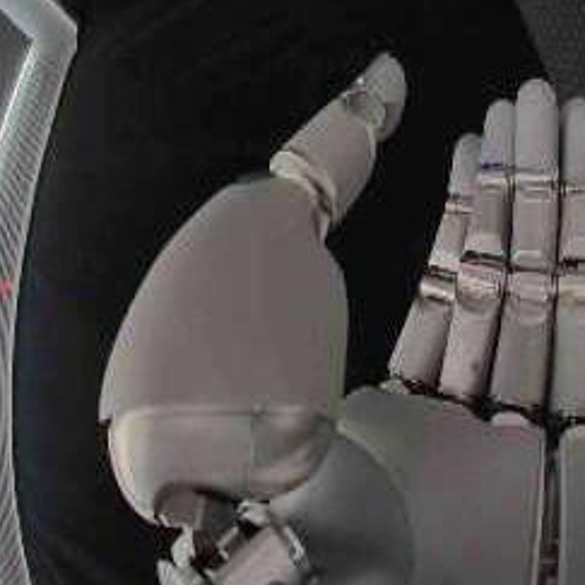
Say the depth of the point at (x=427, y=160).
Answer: About 49 cm.
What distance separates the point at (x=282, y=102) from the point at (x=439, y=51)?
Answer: About 33 cm.
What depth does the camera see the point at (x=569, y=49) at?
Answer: About 17 cm.
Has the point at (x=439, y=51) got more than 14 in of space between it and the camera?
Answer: Yes.
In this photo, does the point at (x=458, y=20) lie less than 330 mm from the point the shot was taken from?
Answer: No.
